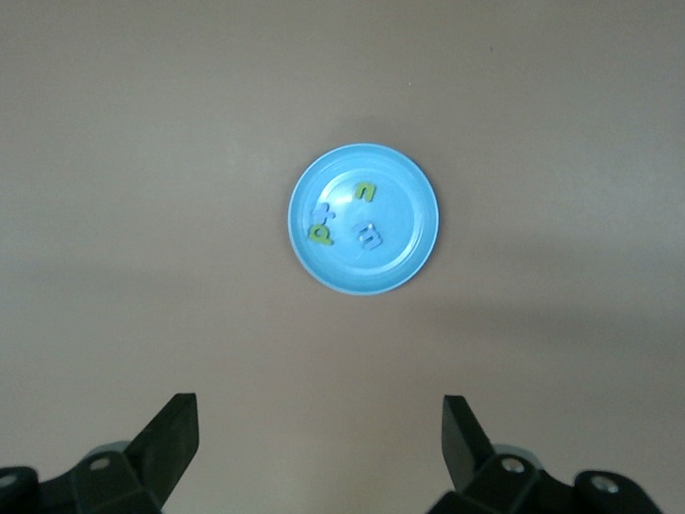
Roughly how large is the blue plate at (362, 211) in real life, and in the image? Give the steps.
True size ≈ 20.0 cm
Edges: (288, 218), (438, 218)
Apparent size = 438 - 288 = 150 px
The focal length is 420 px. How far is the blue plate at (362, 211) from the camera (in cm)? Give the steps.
Depth = focal length × true size / apparent size = 420 × 20.0 / 150 = 56.0 cm
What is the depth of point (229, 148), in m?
0.582
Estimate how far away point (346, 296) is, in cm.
59.0
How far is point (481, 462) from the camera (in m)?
0.113
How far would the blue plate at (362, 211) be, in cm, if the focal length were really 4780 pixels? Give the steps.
Depth = focal length × true size / apparent size = 4780 × 20.0 / 150 = 637.3 cm
